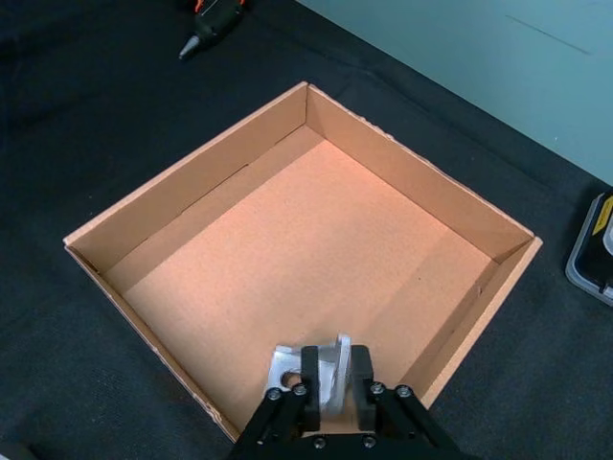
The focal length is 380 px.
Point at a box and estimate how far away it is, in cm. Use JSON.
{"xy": [303, 229], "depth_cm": 26.7}
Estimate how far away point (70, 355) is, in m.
0.215
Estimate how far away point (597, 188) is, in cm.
30.5
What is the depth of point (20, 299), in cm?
23.0
